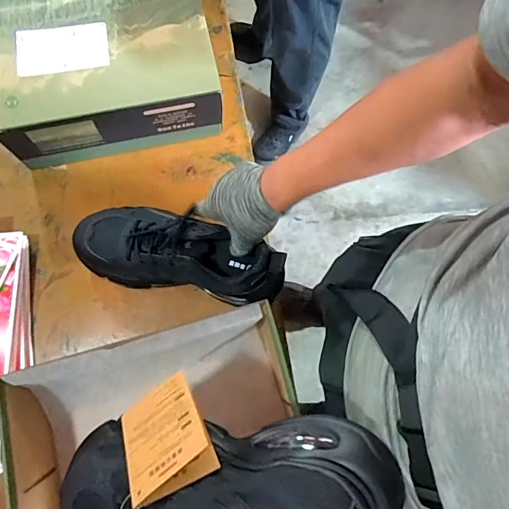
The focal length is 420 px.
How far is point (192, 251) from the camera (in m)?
0.540
